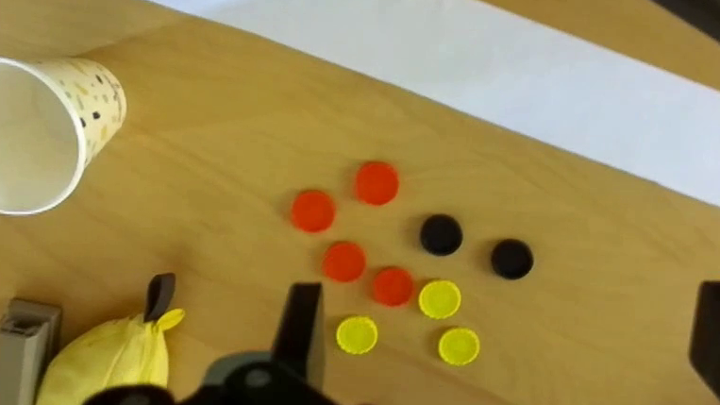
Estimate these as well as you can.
(1) what is distance of pixel (214, 33) to the camera
(Unit: mm) Digits only.
Solution: 478
(2) How far does the camera sit from pixel (666, 348)? (Unit: mm) Digits only.
Solution: 541
(3) I'd like the distance from the camera to pixel (505, 97). (Unit: mm) Digits only.
Solution: 482
(4) Pixel (192, 60) is how far from the camera? (Unit: mm) Digits only.
Solution: 486
(5) Estimate the distance that separates pixel (505, 97) and pixel (192, 60). (Unit: mm) Digits only.
Solution: 219
(6) depth from camera for pixel (557, 190)
(Unit: mm) Digits only.
Solution: 501
(7) Let me know the depth of pixel (15, 226). (Unit: mm) Digits only.
Solution: 534
(8) Is pixel (437, 354) less than 1300 mm from the camera? Answer yes or no.
Solution: yes
